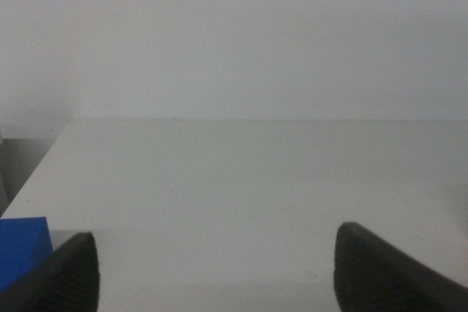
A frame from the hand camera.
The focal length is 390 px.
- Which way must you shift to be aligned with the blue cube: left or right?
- Left.
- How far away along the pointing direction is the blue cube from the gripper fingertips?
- 16.1 centimetres.
